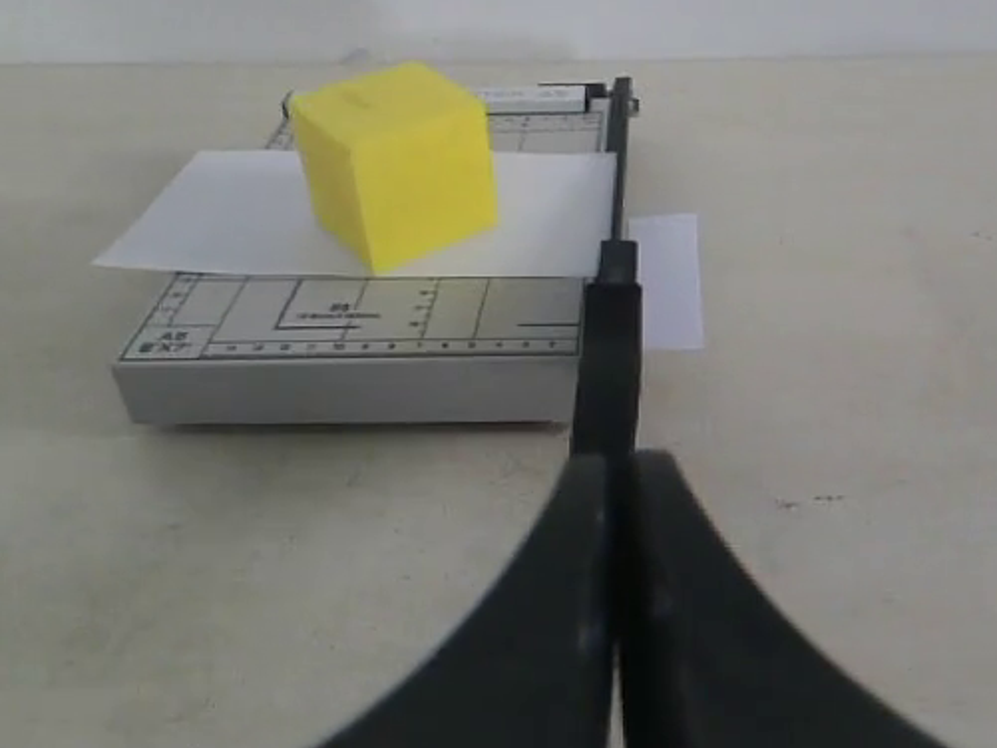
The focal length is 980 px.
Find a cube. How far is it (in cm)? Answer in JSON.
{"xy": [393, 142], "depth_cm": 37.8}
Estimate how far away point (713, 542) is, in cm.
9.4
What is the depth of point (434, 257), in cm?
41.1
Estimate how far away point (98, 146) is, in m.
0.59
